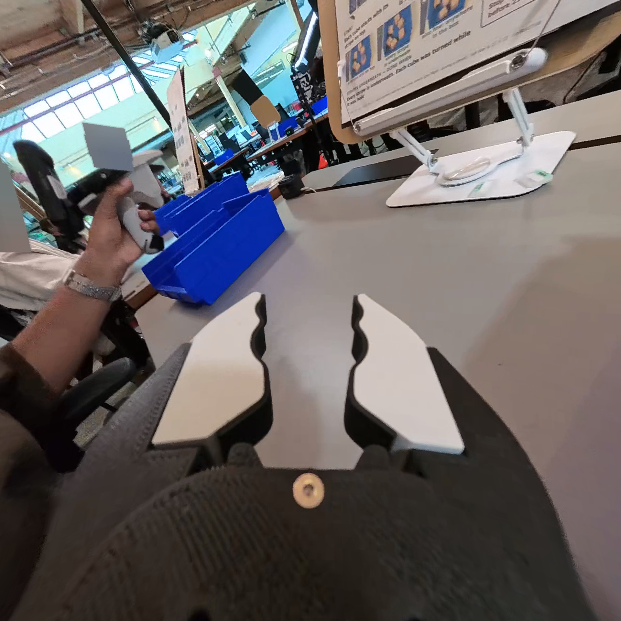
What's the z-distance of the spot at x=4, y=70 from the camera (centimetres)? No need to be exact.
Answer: 382 centimeters
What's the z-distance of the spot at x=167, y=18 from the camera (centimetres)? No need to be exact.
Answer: 472 centimeters
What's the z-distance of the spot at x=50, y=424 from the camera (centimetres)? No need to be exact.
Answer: 38 centimeters
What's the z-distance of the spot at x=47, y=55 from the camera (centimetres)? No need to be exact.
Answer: 405 centimeters
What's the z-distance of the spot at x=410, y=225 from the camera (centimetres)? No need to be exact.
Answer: 39 centimeters
